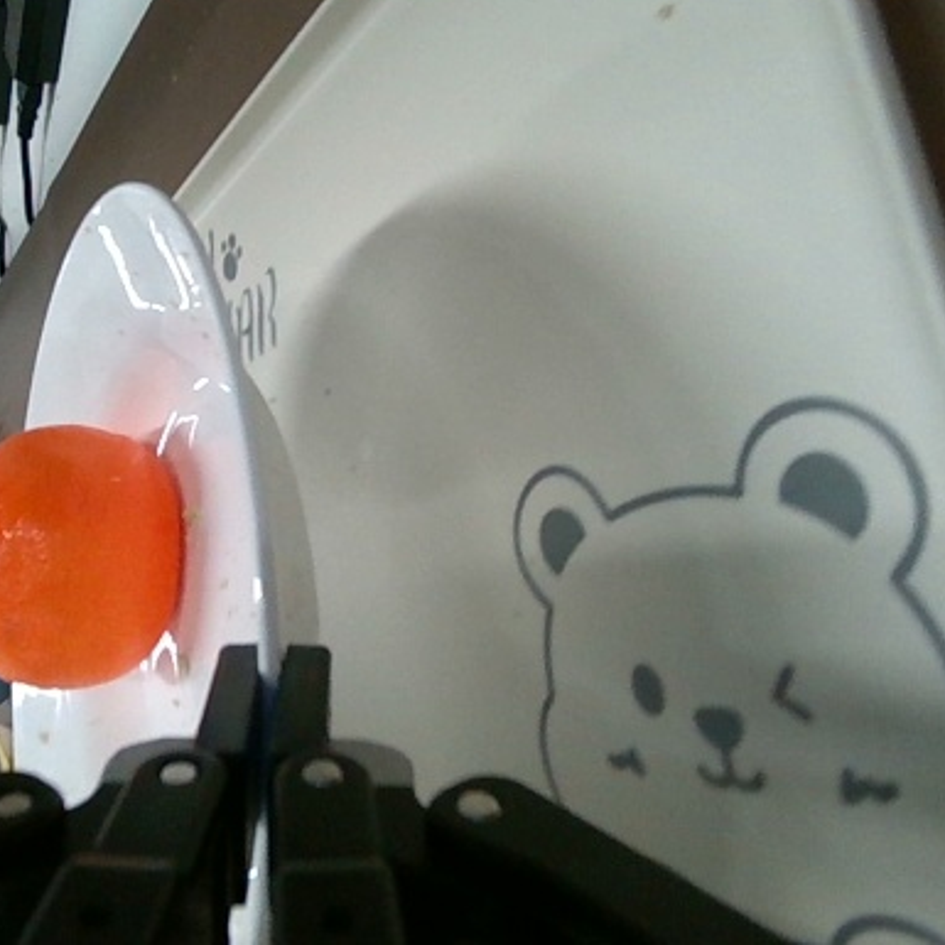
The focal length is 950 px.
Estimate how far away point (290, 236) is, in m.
0.33
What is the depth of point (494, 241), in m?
0.23
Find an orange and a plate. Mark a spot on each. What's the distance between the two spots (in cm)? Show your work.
Orange: at (72, 553), depth: about 23.4 cm
Plate: at (197, 384), depth: about 23.9 cm
Gap across the image: about 5.1 cm
Depth gap = 23.9 - 23.4 = 0.5 cm
Distance = sqrt(gap across the image^2 + depth gap^2) = sqrt(5.1^2 + 0.5^2) = 5.1 cm
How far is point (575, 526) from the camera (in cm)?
21.2
